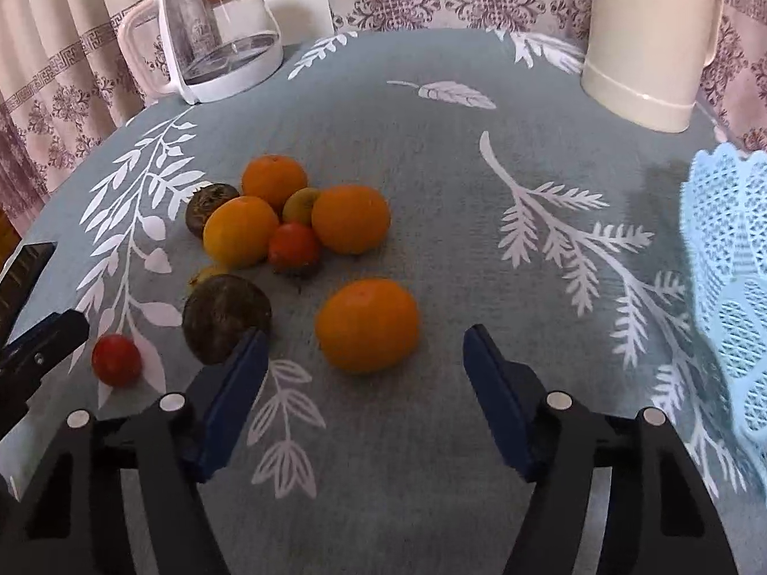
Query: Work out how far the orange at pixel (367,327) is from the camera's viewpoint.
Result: 12.7 cm
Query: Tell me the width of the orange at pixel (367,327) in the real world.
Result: 4.0 cm
